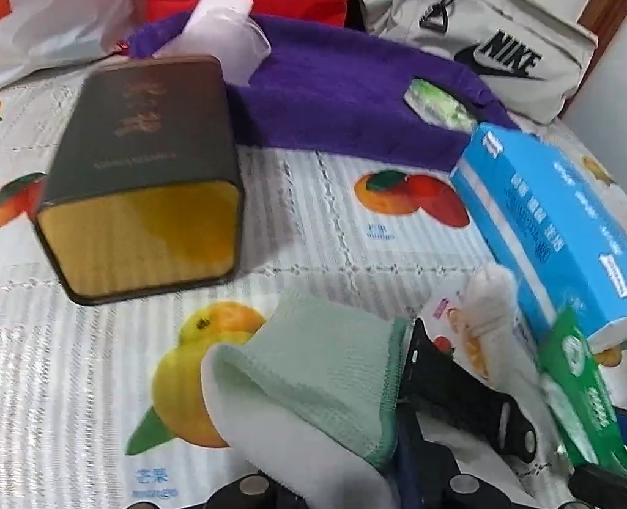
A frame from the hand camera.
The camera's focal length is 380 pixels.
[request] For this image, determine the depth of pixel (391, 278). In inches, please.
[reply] Its depth is about 7.6 in.
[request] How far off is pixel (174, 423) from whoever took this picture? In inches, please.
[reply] Somewhere near 4.9 in.
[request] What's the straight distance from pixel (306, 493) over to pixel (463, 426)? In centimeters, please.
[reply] That's roughly 6.7 cm.
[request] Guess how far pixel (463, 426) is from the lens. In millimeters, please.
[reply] Maybe 112 mm.
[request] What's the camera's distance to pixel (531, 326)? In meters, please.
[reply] Close to 0.190 m.
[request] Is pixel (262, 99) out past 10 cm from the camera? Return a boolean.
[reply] True
